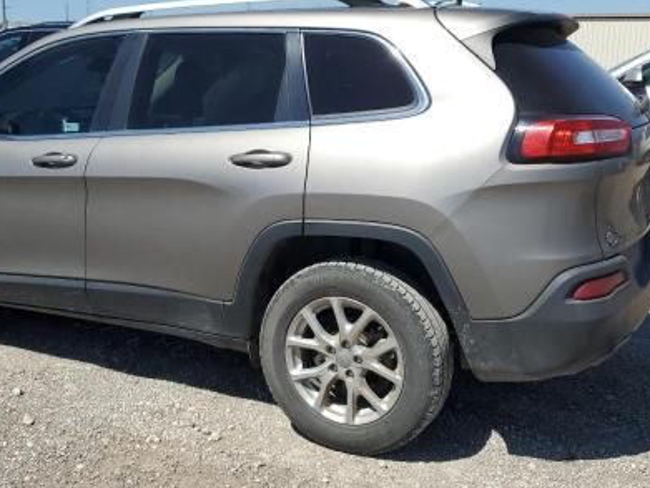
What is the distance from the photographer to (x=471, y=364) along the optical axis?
3.42 meters

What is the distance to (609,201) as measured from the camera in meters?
3.39

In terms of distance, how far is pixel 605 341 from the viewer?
3.41 meters

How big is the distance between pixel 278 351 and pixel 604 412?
5.03 feet

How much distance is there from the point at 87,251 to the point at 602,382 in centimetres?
257

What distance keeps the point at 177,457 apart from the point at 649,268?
211 cm

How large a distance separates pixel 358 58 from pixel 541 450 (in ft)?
5.84

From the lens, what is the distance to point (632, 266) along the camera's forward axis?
3.58m

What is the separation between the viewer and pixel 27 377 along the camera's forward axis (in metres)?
4.39

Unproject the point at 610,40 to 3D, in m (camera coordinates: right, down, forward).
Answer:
(9.87, -7.05, 31.06)

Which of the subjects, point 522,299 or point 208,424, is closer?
point 522,299

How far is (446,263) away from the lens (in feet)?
10.9

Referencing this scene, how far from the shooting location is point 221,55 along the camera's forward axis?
3.89 meters

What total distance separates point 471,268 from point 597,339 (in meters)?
0.55

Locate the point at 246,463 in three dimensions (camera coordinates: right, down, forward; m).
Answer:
(-0.32, 0.89, 3.57)

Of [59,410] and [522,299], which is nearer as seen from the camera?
[522,299]

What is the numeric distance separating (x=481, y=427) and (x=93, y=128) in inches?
87.9

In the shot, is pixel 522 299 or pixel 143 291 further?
pixel 143 291

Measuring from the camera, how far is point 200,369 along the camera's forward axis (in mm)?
4551

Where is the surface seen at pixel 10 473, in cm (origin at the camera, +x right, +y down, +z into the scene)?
(-123, 90, 342)

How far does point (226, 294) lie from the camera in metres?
3.76
